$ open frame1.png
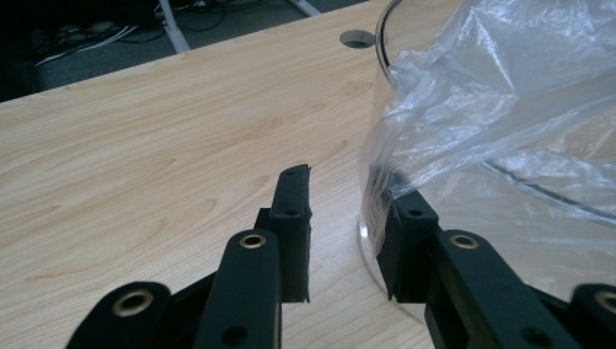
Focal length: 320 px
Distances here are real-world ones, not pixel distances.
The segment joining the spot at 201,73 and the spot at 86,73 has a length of 57.3 inches.
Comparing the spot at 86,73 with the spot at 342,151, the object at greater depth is the spot at 86,73.
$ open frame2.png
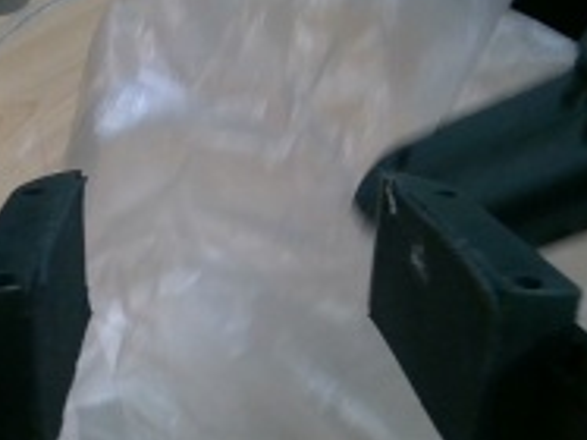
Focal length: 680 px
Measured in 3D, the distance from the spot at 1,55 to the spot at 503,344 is 13.6 inches.
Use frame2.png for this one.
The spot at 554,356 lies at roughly 3.0 inches from the camera.
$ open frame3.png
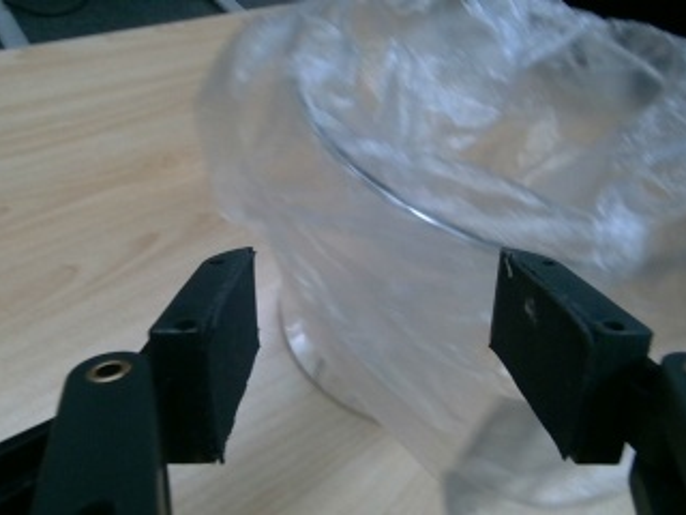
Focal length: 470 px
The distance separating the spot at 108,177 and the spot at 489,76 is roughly 9.8 inches.
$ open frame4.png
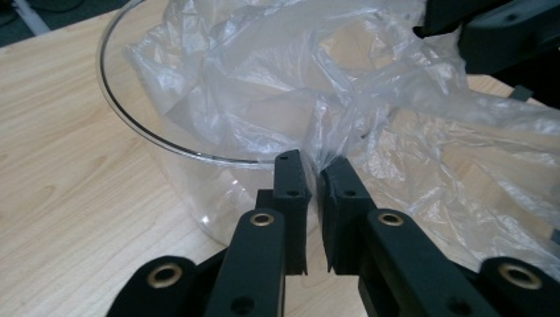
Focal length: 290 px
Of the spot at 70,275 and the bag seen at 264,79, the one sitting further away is the spot at 70,275.
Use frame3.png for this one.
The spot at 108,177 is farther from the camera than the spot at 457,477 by 3.0 inches.
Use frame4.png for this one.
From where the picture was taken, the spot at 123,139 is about 11.8 inches away.
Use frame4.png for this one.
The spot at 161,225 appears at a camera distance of 10.0 inches.
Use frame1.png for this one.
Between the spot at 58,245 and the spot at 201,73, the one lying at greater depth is the spot at 201,73.
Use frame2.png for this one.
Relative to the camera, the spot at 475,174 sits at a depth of 4.0 inches.
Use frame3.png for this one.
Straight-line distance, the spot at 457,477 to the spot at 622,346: 7.6 inches.
